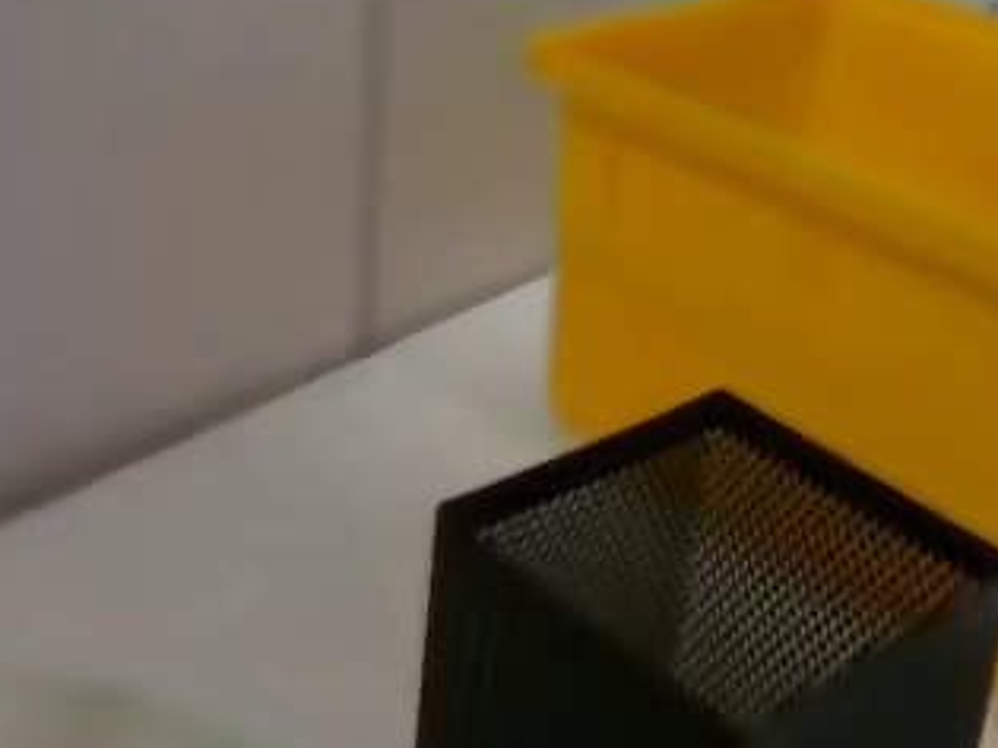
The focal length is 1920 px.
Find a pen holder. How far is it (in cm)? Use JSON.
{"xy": [714, 654], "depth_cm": 36.9}
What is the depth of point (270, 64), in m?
0.518
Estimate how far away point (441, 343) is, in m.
0.591
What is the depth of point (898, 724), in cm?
30.9
